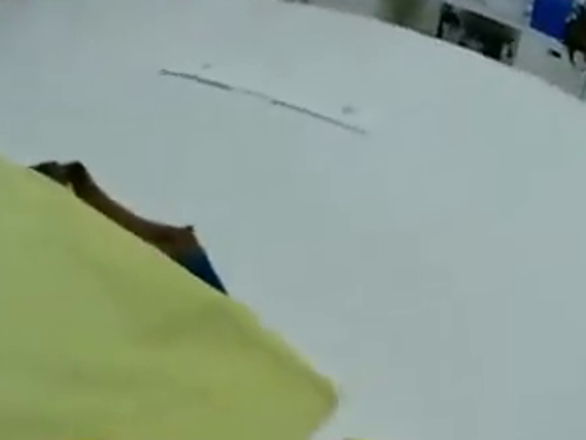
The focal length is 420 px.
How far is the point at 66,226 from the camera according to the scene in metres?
0.26

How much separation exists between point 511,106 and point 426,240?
0.43m

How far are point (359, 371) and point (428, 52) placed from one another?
708 millimetres

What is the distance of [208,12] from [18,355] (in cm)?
83.8

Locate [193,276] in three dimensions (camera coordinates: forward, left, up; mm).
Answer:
(230, 56, -32)

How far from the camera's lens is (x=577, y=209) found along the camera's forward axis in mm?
369

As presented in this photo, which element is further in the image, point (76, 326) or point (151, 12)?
point (151, 12)

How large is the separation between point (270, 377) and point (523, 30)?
2.19 meters

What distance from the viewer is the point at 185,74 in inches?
19.83

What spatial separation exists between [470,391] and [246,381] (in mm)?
121

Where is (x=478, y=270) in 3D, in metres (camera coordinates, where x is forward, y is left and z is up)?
(0.275, -0.132, -0.032)

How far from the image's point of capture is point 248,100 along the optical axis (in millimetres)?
450

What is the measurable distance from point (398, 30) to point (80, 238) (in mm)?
844

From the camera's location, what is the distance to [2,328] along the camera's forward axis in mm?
188

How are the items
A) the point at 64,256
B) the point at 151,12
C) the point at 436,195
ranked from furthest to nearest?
the point at 151,12
the point at 436,195
the point at 64,256

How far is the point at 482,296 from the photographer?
256 millimetres

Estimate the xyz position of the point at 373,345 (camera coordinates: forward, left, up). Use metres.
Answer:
(0.217, -0.045, -0.067)

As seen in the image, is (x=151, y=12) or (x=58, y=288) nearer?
(x=58, y=288)

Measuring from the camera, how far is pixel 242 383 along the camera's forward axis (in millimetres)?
187

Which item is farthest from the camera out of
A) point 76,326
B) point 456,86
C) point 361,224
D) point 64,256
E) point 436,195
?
point 456,86

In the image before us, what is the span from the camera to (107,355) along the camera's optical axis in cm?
18.8

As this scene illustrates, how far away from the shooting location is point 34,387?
0.17 meters

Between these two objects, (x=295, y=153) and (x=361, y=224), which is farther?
(x=295, y=153)
